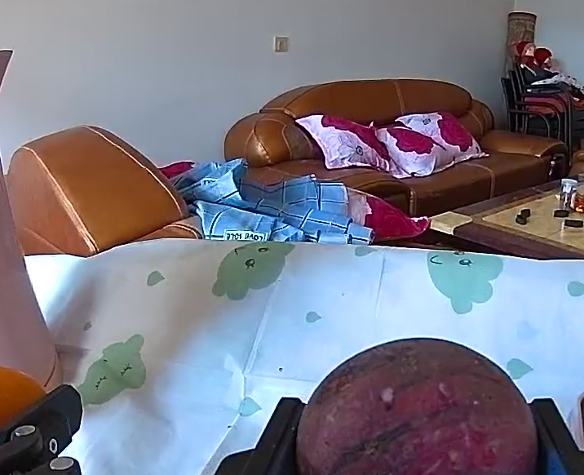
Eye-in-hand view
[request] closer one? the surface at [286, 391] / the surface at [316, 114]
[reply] The surface at [286, 391].
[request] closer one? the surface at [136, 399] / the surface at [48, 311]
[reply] The surface at [136, 399].
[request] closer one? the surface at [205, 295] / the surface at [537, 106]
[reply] The surface at [205, 295].
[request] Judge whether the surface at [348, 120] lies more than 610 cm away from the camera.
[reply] Nope.
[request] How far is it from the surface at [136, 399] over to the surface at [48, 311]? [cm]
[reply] 13.3 cm.
